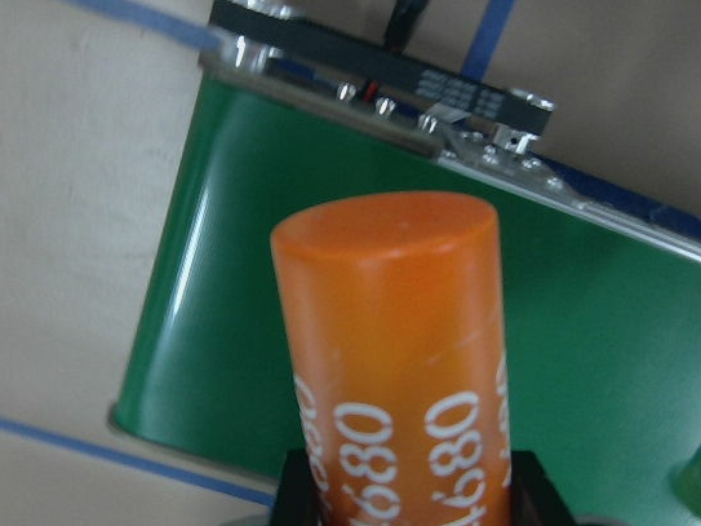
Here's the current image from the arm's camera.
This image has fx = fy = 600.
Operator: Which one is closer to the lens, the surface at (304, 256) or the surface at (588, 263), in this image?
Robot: The surface at (304, 256)
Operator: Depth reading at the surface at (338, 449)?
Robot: 12.0 cm
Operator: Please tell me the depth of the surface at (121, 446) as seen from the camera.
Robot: 34.0 cm
